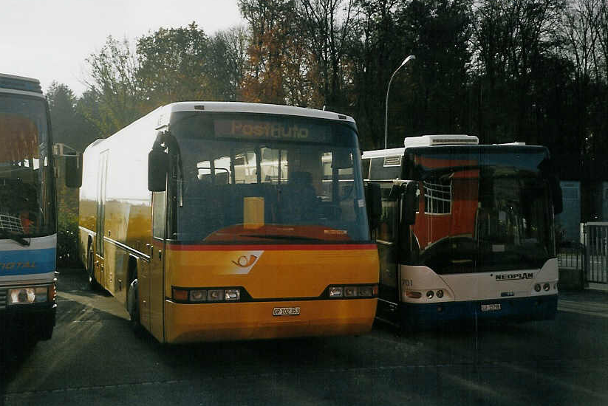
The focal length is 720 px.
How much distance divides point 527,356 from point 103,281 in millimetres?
6697

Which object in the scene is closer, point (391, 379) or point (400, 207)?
point (391, 379)

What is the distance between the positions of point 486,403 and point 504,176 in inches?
141

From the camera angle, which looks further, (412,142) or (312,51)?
(312,51)

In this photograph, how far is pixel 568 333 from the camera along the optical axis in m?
10.1

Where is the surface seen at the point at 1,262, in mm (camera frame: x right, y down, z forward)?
(-2966, 584, 7024)

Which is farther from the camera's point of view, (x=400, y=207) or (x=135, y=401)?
(x=400, y=207)

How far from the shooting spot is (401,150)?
9.53 meters

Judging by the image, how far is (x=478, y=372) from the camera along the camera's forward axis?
7.74 m

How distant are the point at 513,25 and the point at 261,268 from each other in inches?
459

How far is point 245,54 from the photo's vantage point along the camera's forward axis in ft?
75.7

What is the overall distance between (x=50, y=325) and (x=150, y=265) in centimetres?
120

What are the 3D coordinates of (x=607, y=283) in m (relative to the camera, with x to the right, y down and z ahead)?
(6.48, 1.73, 15.33)

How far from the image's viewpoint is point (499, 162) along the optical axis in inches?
362

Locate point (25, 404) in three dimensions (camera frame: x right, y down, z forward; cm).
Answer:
(-245, 177, 631)

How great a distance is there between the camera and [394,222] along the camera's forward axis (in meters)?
9.40

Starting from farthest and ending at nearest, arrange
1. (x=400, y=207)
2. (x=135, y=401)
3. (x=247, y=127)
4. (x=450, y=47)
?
(x=450, y=47) > (x=400, y=207) > (x=247, y=127) > (x=135, y=401)

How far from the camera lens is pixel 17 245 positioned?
7.10 metres

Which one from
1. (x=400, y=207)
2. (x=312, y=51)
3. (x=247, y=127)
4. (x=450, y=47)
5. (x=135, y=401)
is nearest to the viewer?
(x=135, y=401)

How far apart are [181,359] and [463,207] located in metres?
3.92

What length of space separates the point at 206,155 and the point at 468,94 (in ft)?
53.1

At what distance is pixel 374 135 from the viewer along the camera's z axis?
23.9 metres

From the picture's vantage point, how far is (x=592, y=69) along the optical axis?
13.2m
